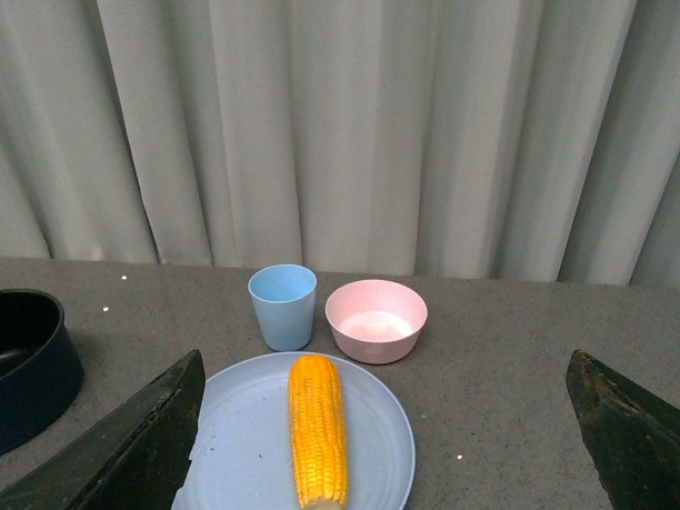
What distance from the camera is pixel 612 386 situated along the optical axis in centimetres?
8.4

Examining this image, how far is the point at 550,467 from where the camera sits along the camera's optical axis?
0.39m

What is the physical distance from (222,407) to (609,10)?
0.59 metres

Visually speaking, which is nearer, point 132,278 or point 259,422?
point 259,422

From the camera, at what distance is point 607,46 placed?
50.1 cm

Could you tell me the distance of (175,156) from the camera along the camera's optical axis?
1.950 feet

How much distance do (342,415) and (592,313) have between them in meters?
0.39

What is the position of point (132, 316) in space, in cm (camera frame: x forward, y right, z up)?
(59.1, -27.9, -8.2)

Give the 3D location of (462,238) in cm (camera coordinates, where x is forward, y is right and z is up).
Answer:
(65.1, 18.0, 2.4)

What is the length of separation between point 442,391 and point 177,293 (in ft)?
1.29

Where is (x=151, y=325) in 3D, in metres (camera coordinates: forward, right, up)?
(0.575, -0.246, -0.092)

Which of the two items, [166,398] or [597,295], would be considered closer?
[166,398]

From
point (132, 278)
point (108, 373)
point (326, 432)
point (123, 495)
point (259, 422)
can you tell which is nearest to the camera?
point (123, 495)

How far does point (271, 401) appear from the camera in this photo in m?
0.46

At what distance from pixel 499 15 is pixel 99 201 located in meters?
0.58

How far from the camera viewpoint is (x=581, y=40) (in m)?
0.51

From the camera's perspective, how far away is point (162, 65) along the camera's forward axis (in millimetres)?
538

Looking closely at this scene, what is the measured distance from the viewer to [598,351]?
1.727 feet

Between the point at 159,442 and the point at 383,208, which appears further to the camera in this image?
the point at 383,208

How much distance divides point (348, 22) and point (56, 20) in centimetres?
34.1

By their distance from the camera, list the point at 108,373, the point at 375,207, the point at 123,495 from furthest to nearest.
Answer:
the point at 375,207
the point at 108,373
the point at 123,495

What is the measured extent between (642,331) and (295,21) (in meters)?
0.58

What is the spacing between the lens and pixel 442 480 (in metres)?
0.38
